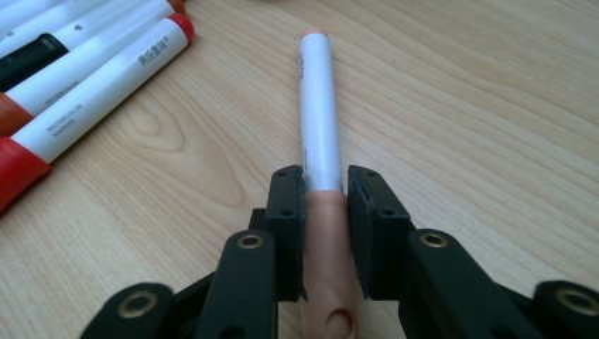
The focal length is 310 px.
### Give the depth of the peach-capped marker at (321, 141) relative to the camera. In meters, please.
Close to 0.10 m.

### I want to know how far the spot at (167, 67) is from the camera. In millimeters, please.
It's 149 mm away.

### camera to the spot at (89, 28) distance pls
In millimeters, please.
About 142 mm.

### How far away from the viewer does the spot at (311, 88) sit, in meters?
0.12 m or so.

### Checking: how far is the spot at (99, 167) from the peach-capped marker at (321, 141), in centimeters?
9 cm

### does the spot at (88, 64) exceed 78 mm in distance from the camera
yes

